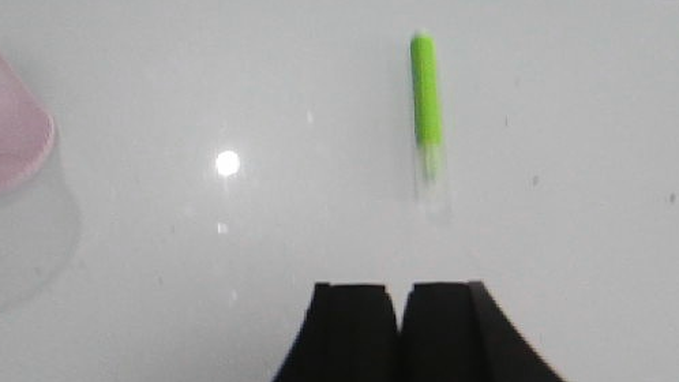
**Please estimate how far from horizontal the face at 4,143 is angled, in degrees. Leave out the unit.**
89

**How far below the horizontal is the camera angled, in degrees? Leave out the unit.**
60

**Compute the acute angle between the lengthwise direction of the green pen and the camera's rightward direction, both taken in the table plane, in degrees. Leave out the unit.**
89

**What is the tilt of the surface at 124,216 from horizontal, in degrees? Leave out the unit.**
0

